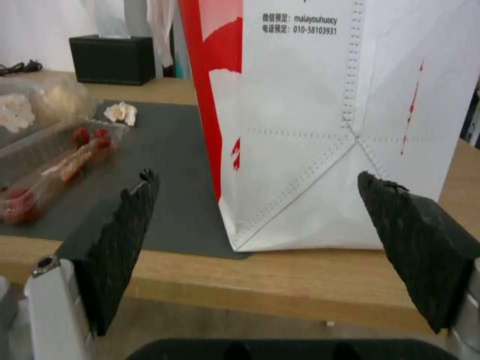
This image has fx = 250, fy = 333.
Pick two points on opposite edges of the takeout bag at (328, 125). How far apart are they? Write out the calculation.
Real span ~ 23.5 cm
Edges: (202, 125), (461, 125)
Span in pixels = 461 - 202 = 259 px
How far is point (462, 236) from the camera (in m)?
0.08
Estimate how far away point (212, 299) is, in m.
0.23
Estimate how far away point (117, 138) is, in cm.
39.2
